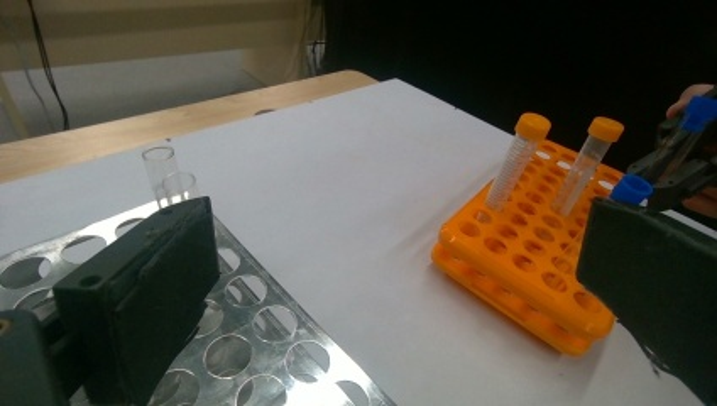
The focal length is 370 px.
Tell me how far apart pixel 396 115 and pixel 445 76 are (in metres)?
0.85

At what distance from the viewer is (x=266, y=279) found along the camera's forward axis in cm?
18.5

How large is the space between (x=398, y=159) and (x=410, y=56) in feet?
3.48

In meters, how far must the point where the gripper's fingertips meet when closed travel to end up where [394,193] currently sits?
0.27

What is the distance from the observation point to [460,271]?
28.2 centimetres

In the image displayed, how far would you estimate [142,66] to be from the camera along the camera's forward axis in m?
2.03

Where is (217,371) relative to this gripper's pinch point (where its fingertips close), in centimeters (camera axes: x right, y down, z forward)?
(-6.6, 6.5, 3.5)

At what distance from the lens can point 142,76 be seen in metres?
1.94

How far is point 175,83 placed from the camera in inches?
76.29

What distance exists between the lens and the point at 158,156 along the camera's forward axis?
18.8cm

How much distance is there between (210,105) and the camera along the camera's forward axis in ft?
1.65

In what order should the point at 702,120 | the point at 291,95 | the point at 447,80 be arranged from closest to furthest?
1. the point at 702,120
2. the point at 291,95
3. the point at 447,80

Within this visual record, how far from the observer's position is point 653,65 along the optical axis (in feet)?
2.74

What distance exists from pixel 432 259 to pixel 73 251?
0.23 m

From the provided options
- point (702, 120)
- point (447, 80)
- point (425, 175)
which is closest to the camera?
point (702, 120)

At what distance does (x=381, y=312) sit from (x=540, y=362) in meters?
0.12

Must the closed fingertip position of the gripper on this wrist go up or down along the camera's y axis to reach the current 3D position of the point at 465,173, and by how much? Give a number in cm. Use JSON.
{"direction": "up", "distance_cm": 3.7}

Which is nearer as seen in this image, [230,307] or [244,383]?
[244,383]

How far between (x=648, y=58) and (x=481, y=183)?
0.74 m

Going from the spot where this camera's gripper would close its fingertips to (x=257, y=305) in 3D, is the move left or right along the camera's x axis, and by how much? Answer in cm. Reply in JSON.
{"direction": "left", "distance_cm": 5.7}

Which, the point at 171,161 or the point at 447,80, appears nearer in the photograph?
the point at 171,161

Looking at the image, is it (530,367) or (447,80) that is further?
(447,80)

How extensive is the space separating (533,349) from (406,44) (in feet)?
4.26

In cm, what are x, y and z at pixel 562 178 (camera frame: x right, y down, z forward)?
(20.4, -2.5, 36.5)

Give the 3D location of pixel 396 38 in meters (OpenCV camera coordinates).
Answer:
(0.147, -0.629, 1.395)

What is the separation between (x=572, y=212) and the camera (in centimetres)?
31.9

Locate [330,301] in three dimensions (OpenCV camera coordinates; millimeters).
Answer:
(-20, 72, 268)
